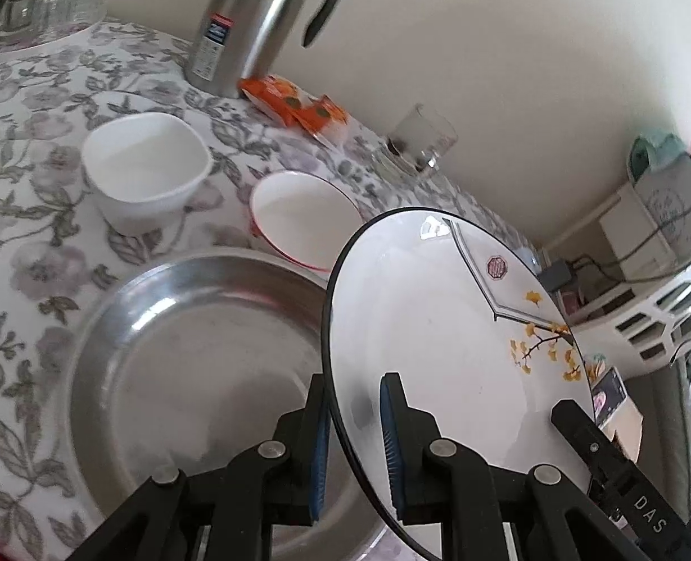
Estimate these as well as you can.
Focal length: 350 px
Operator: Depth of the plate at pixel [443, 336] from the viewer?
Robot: It's roughly 17 cm from the lens.
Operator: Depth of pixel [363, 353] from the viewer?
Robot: It's roughly 13 cm from the lens.
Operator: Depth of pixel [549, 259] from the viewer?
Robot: It's roughly 73 cm from the lens.
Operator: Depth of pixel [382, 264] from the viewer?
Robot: It's roughly 16 cm from the lens.
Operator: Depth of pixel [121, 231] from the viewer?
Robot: It's roughly 25 cm from the lens.
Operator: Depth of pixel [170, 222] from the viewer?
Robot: It's roughly 29 cm from the lens.
